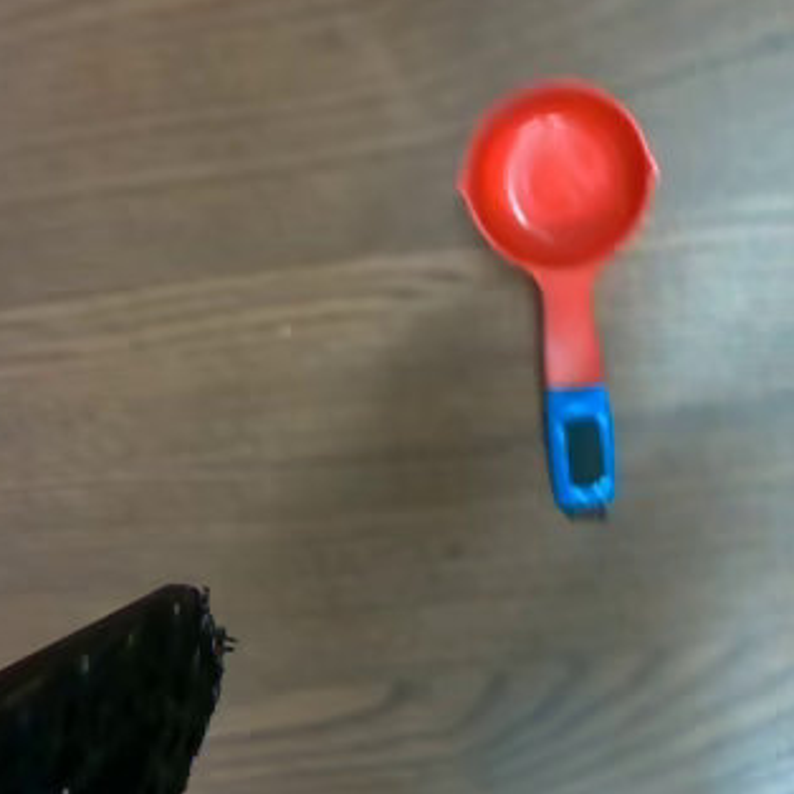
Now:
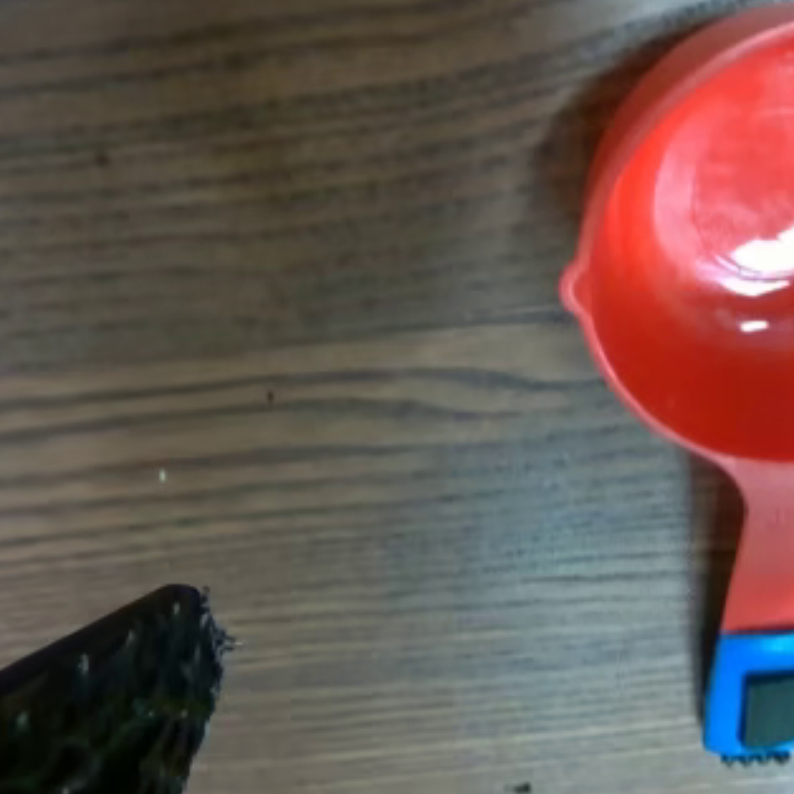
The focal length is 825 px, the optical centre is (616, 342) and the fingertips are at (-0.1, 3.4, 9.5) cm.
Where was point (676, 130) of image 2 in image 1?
[510, 148]
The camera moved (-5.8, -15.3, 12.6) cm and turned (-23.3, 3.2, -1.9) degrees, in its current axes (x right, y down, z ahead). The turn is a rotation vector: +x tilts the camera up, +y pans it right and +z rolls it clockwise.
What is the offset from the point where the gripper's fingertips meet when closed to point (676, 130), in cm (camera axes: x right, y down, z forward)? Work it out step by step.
In image 1: (510, 148)
Lens distortion: small
Corrected for the turn = (510, 148) rotated by (23.3, -3.2, 1.9) degrees = (449, -279)
Shift in y = -279 - 130 = -409 px
Pixels from centre = -279 - 342 = -621 px
Depth = (focal length · move down - pixels from centre · move ahead) / shift = (825 · (-15.3) - (-621) · 12.6) / (-409) = (-12622.5 - (-7824.6)) / (-409) = -4797.9 / (-409) = 11.7 cm
Right of the camera = (x - centre x) · depth / focal length = (676 - 616) · 11.7 / 825 = 0.9 cm
Down from the camera = (y - centre y) · depth / focal length = (130 - 342) · 11.7 / 825 = -3.0 cm
Offset = (right, down, depth) - fingertips = (0.9, -3.0, 11.7) - (-0.1, 3.4, 9.5) = (1.0, -6.4, 2.2) cm
Between the fingers? no
